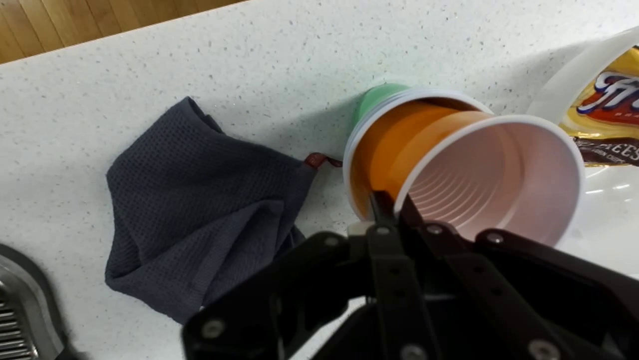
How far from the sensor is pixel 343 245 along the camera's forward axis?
12.0 cm

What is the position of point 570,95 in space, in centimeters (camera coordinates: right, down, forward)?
(16.9, -5.7, 24.8)

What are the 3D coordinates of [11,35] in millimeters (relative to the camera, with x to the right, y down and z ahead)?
(-929, -433, 1096)

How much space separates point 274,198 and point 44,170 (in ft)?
0.67

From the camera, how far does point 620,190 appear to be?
354 millimetres

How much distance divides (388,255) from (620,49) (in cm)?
23.6

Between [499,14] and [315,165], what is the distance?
19.5cm

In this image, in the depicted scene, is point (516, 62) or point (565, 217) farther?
point (516, 62)

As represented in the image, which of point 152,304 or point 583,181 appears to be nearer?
point 583,181

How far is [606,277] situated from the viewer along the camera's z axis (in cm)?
9.9

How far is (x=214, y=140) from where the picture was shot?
0.942ft

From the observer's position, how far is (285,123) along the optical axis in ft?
1.05

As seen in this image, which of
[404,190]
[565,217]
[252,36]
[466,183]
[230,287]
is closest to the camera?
[404,190]

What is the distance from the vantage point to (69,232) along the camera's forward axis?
0.35m

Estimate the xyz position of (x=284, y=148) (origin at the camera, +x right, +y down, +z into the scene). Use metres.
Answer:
(-0.033, -0.029, 0.329)

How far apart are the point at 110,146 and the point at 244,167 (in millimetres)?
120

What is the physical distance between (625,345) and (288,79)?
0.27 m

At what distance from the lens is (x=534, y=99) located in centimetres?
29.8

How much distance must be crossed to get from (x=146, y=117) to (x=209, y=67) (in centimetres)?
7.1

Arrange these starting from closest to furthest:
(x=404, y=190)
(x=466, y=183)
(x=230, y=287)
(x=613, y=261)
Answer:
1. (x=404, y=190)
2. (x=466, y=183)
3. (x=230, y=287)
4. (x=613, y=261)

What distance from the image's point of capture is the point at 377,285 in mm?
92

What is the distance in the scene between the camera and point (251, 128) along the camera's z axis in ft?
1.05
